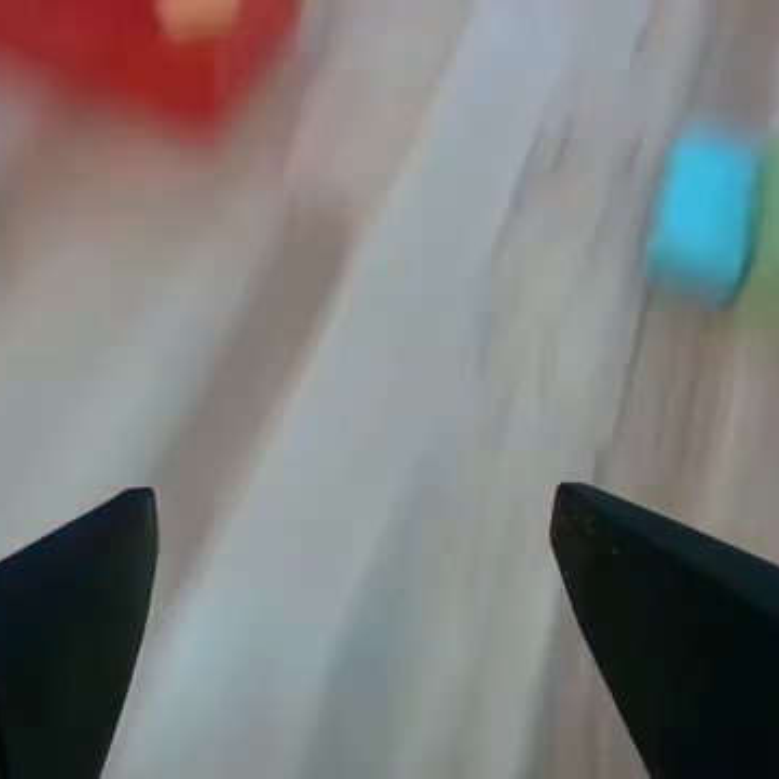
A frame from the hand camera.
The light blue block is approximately 3.1 cm in width.
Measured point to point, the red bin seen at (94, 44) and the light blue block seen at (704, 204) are 21.8 cm apart.
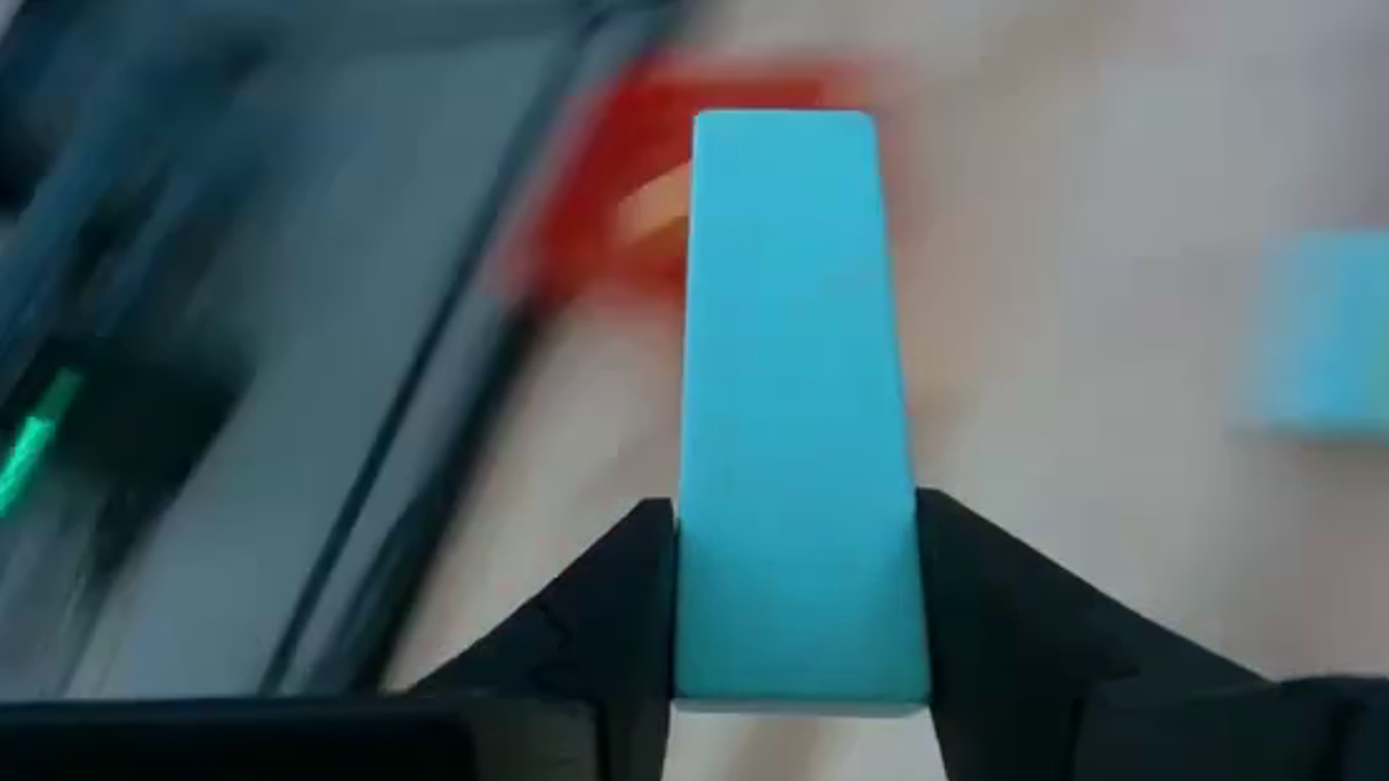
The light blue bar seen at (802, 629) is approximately 2.8 cm in width.
